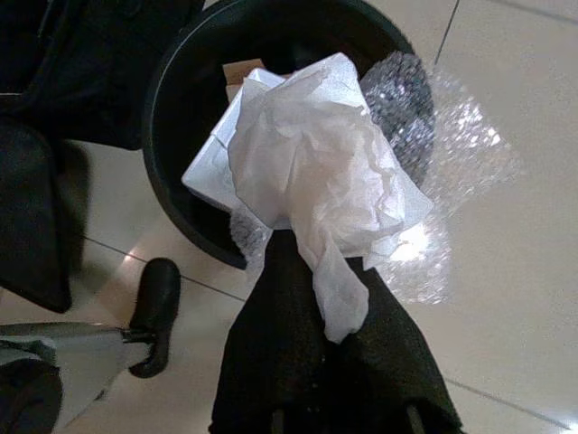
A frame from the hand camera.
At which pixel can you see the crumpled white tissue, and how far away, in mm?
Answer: 316,176, 79 mm
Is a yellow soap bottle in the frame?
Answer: no
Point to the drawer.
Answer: not in view
